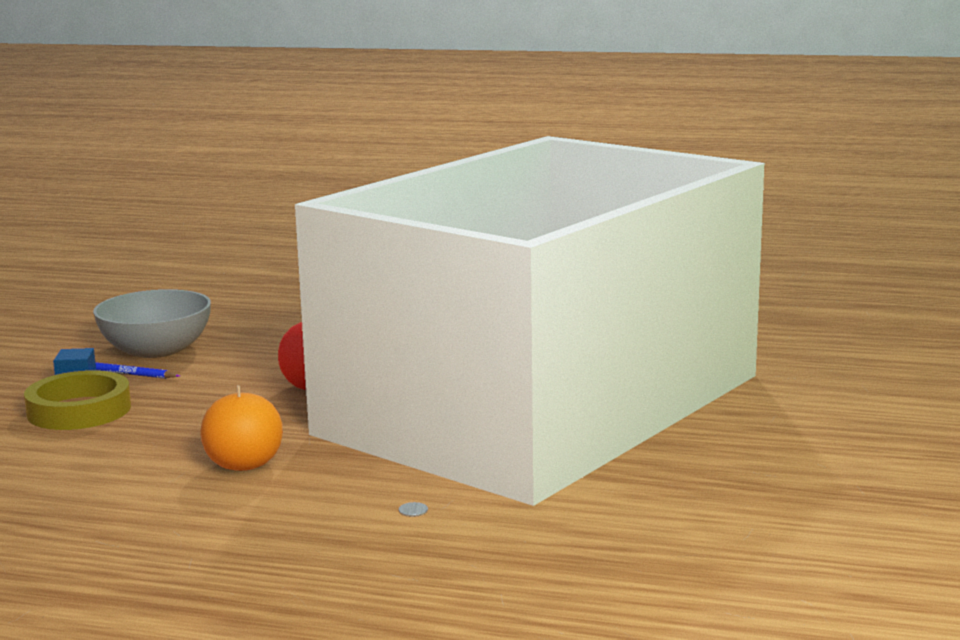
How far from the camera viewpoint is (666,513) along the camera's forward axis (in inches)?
45.81

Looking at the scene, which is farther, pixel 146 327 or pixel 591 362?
pixel 146 327

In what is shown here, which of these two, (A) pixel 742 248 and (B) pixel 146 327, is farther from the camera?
(B) pixel 146 327

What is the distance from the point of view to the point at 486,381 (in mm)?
1180

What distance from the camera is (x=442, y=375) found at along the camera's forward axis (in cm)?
121.0

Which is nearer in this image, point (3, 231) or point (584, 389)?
point (584, 389)

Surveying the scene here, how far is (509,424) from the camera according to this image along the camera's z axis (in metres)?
1.176

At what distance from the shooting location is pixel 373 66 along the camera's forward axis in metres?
3.686

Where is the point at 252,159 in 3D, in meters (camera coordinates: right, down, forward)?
(-0.408, -0.288, 2.573)

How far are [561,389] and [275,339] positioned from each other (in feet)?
1.693

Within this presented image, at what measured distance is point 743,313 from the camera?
1.418 meters

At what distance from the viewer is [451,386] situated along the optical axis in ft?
3.958

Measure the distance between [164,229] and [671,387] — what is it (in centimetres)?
101.6

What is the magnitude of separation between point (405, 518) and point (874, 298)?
0.779 meters

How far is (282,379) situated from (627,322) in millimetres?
410

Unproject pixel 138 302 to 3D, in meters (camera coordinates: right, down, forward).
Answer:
(-0.384, -0.020, 1.616)

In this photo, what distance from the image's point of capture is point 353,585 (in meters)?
1.059
